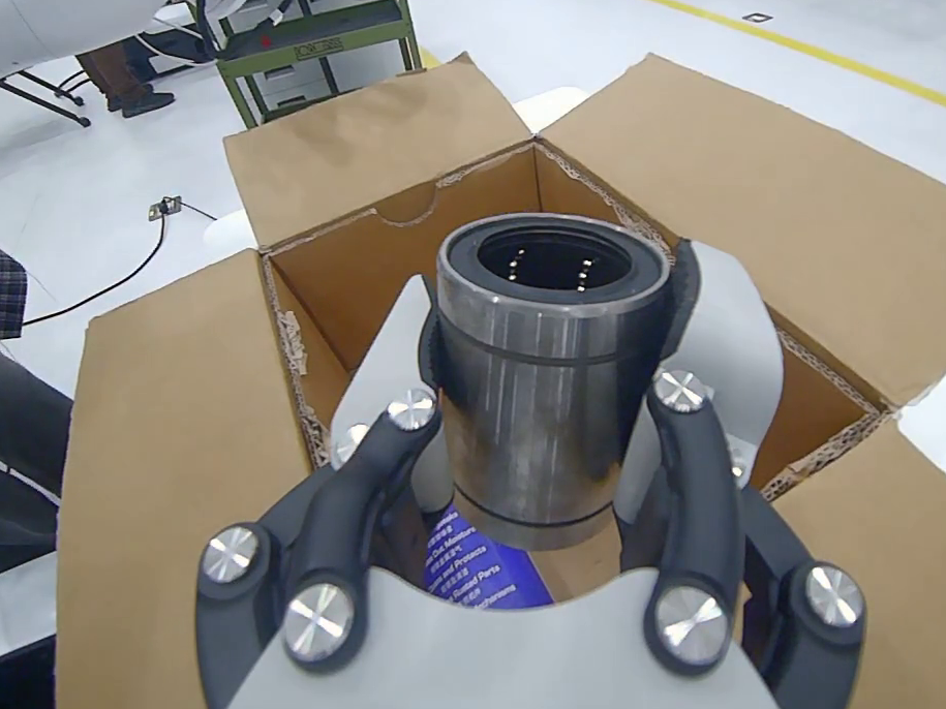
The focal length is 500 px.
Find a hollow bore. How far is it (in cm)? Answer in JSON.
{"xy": [535, 419], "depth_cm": 10.0}
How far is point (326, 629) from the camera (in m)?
0.056
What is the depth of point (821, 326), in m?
0.235
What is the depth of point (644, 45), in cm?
221.6
